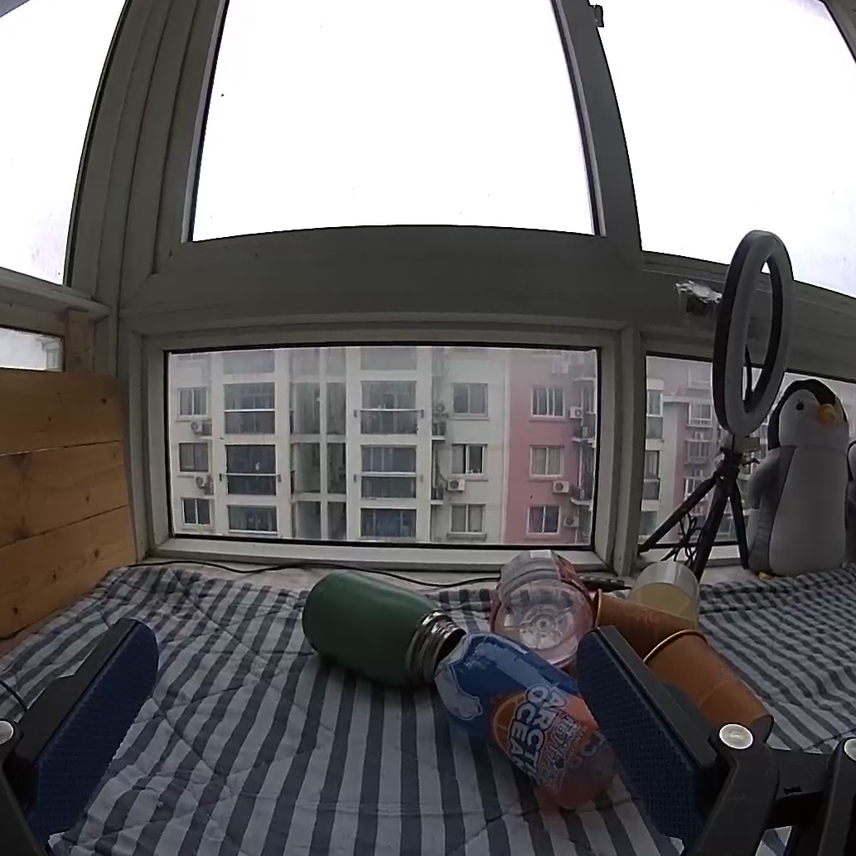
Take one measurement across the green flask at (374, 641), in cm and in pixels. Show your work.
True span: about 7.7 cm
Edge pixels: (360, 675), (398, 586)
Apparent span = sqrt((398 - 360)^2 + (675 - 586)^2) = 97 px
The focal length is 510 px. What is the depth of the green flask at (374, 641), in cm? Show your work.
Depth = focal length * true span / apparent span = 510 * 7.7 / 97 = 40.5 cm
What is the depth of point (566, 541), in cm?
71.5
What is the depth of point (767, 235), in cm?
40.5
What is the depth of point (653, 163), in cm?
59.8
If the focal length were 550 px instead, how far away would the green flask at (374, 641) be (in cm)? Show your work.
Depth = focal length * true span / apparent span = 550 * 7.7 / 97 = 43.7 cm
